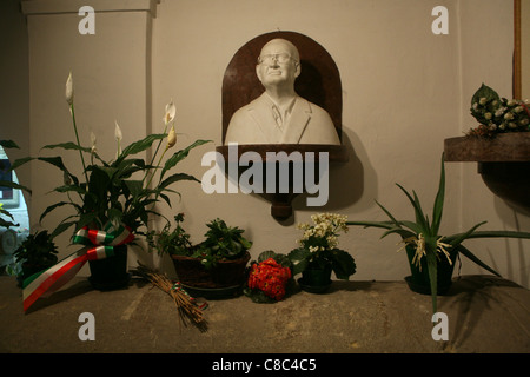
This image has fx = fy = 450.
Q1. i need the depth for the bow on ribbon
Report lengths in meters.
A1. The bow on ribbon sits 1.97 metres from the camera.

Q2. From where this photo was taken, how far away is the bundle of twigs? Report lengths in meters.
A2. The bundle of twigs has a depth from the camera of 1.90 metres.

Q3. Check which of the bouquet of red flowers and the marble bust of a man is farther from the camera.
A3. Checking the bouquet of red flowers against the marble bust of a man, the farther from the camera turns out to be the marble bust of a man.

Q4. What is the direct line distance between the bouquet of red flowers seen at <269, 277> and the marble bust of a man seen at <280, 105>? Report lengths in meters.
A4. The estimated distance from the marble bust of a man seen at <280, 105> to the bouquet of red flowers seen at <269, 277> is 0.94 metres.

Q5. Say how far the terracotta flower pot seen at <423, 273> is from the bundle of twigs seen at <177, 296>. Report lengths in meters.
A5. Measured in 3D, the distance from the terracotta flower pot seen at <423, 273> to the bundle of twigs seen at <177, 296> is 1.05 metres.

